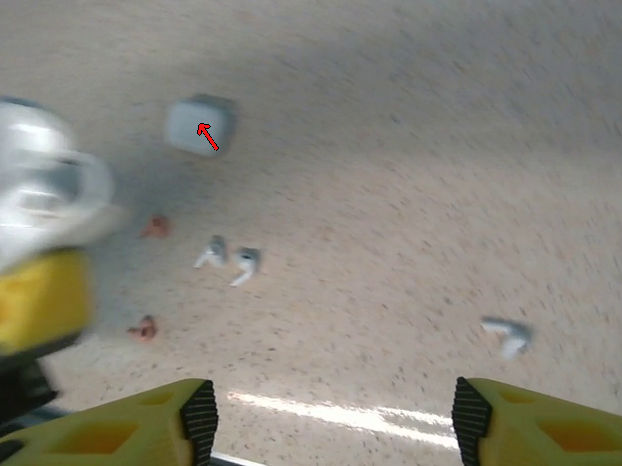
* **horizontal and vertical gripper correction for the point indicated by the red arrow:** left 113 mm; up 16 mm
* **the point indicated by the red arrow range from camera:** 344 mm
